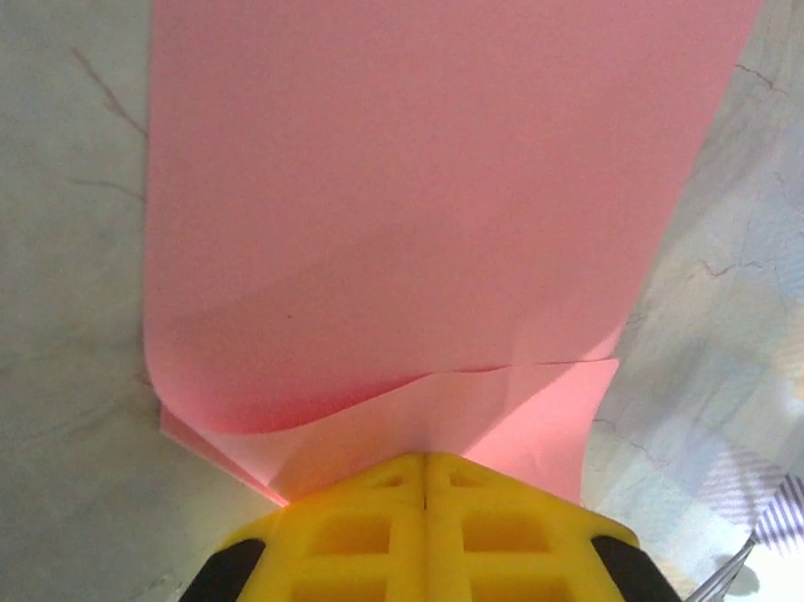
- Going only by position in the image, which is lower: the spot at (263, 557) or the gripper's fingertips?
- the spot at (263, 557)
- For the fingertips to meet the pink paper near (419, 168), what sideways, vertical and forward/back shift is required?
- left 0.001 m, up 0.056 m, back 0.001 m
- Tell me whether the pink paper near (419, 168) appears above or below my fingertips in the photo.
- above
